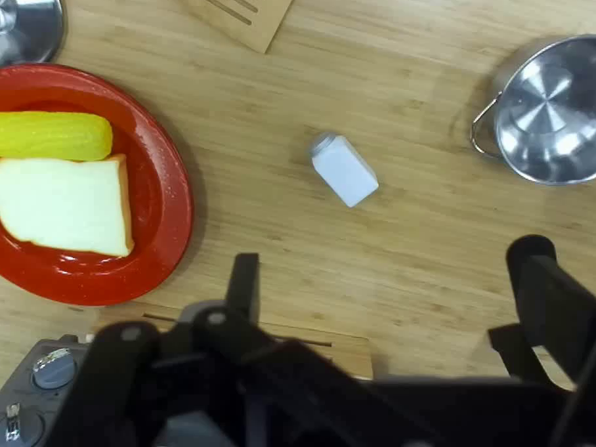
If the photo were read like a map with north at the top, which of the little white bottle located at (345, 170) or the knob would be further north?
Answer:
The little white bottle.
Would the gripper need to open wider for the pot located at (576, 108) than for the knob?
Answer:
Yes.
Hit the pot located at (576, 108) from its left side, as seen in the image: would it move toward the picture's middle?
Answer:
No.
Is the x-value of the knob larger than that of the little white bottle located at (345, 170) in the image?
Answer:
No.
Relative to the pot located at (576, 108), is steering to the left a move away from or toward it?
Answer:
Away from.
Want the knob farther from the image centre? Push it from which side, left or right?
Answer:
Right.
